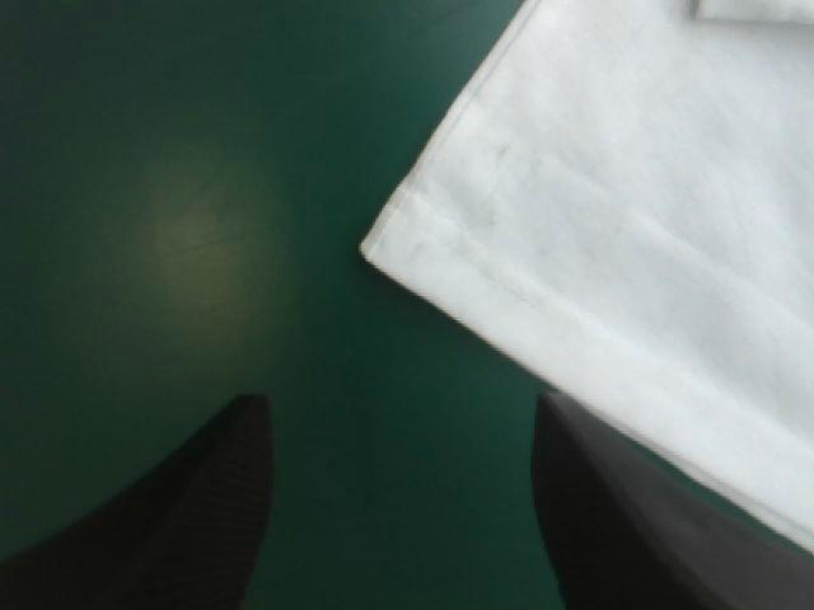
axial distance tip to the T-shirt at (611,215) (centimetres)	6.5
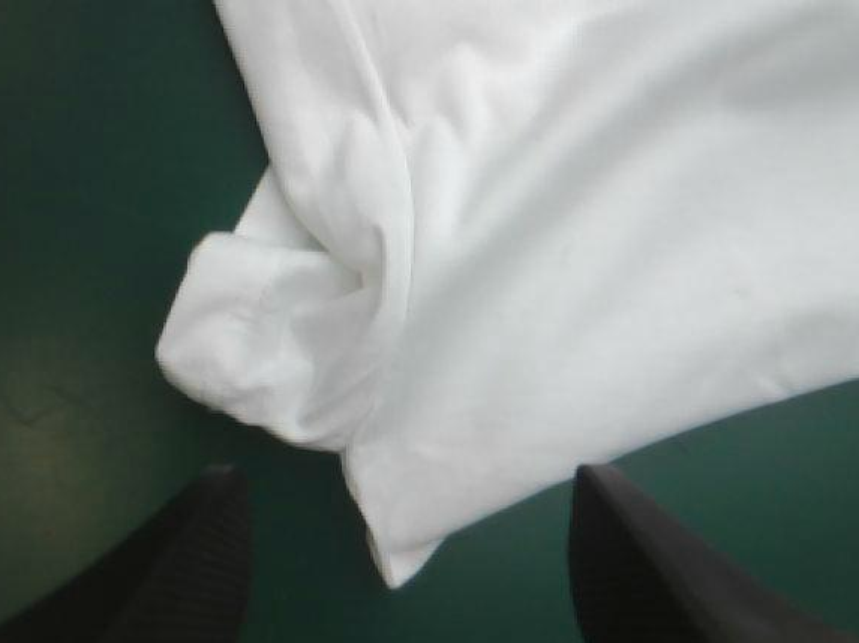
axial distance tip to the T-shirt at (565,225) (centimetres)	14.9
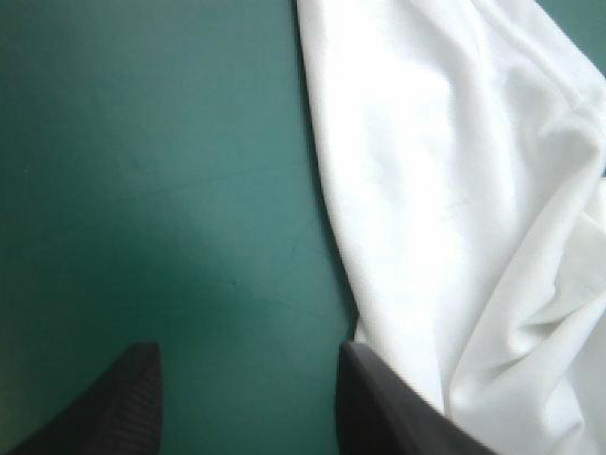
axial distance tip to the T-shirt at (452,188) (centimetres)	14.7
